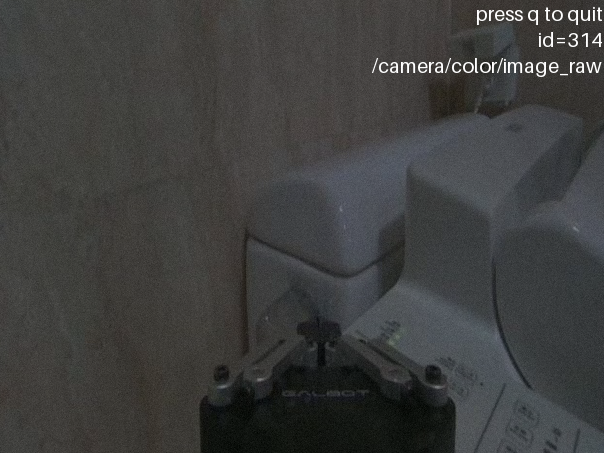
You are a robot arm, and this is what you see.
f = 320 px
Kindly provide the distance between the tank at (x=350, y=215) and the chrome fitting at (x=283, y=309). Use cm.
8.7 cm

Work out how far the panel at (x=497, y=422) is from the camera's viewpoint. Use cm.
16.4 cm

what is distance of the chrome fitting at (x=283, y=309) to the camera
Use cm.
28.6 cm

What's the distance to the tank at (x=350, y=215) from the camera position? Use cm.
27.2 cm

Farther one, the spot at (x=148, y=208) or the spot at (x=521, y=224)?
the spot at (x=148, y=208)

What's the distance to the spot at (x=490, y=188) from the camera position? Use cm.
22.3 cm

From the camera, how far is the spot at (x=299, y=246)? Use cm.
30.6 cm

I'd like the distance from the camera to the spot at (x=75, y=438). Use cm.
29.3 cm

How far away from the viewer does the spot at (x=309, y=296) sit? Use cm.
29.7 cm

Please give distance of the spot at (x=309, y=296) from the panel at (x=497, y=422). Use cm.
16.6 cm

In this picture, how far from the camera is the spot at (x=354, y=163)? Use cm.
32.3 cm

